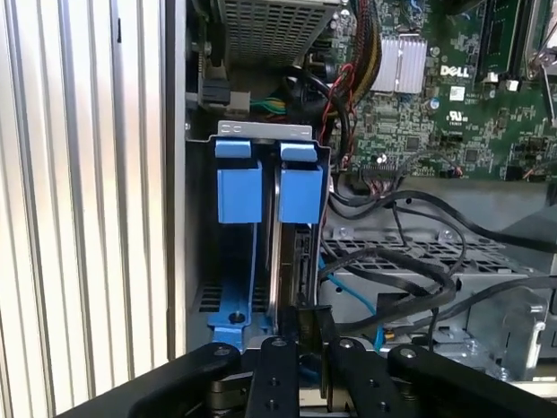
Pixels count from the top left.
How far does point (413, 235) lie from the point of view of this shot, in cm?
34.7cm
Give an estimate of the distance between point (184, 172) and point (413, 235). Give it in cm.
26.2cm
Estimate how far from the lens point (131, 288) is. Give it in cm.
32.1cm
